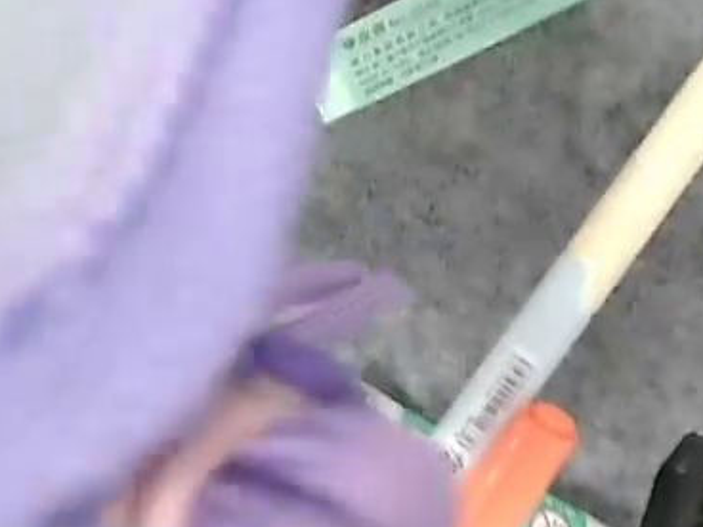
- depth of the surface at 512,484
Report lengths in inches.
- approx. 6.5 in
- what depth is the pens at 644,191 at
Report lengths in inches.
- approx. 7.0 in
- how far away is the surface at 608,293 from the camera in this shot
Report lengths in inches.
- approx. 7.0 in
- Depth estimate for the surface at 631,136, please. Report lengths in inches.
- approx. 7.5 in
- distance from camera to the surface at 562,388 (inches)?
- approx. 7.7 in
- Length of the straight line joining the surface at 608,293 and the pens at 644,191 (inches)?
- approx. 0.9 in
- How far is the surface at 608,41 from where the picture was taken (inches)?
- approx. 7.4 in
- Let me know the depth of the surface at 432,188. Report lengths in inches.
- approx. 7.5 in
